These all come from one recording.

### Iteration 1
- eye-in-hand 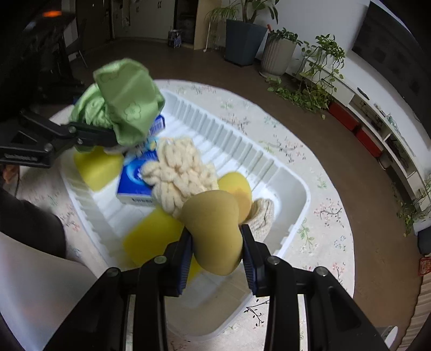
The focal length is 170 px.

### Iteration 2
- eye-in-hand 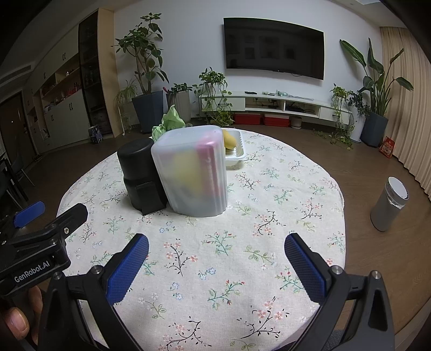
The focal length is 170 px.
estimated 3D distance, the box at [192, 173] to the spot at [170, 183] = 4.2 centimeters
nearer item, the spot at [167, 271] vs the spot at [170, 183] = The spot at [167, 271]
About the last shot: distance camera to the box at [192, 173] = 22.5 centimeters
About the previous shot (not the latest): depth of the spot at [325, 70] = 87.5 centimeters
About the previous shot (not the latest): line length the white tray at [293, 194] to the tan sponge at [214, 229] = 12.7 centimeters
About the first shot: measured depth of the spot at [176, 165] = 12.7 centimeters
